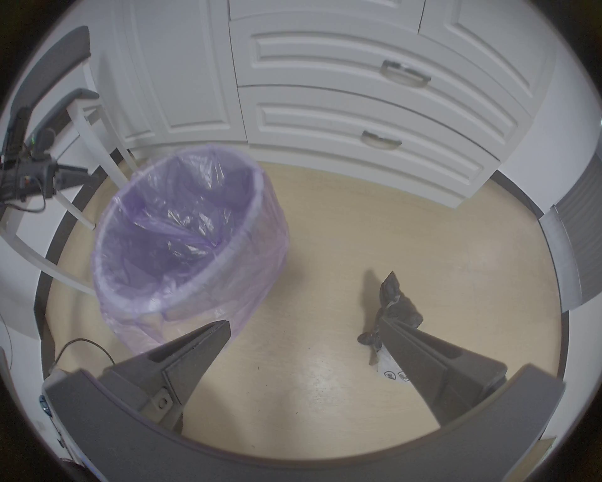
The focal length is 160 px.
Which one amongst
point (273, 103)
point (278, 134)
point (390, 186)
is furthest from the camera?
point (390, 186)

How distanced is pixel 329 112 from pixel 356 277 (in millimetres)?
416

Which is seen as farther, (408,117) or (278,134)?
(278,134)

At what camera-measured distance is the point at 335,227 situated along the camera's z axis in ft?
1.39

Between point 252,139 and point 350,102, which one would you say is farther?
point 252,139

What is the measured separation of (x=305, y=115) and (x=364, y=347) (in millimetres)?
569

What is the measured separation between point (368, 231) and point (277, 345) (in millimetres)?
351

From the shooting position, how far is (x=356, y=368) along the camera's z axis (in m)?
0.27

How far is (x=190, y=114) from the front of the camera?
386 mm

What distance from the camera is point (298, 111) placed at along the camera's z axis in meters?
0.36

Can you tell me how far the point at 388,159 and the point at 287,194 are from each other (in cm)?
31.8

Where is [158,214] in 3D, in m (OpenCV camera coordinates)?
(-0.222, -0.042, 0.199)

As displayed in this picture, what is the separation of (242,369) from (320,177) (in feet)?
1.82

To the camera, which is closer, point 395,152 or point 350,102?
point 350,102

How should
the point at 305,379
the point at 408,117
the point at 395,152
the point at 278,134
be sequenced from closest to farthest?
the point at 305,379 < the point at 408,117 < the point at 395,152 < the point at 278,134

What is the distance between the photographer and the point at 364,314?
1.047 feet

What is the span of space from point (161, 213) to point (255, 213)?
19.5 centimetres

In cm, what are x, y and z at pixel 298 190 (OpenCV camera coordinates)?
(-1.0, -15.5, 48.3)

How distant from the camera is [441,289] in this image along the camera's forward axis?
34.3 centimetres

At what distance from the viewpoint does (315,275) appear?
0.36m

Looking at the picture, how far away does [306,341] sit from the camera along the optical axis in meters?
0.29

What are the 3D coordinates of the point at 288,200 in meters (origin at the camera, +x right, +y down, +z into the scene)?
(-0.037, -0.120, 0.463)

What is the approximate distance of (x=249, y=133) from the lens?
437 mm
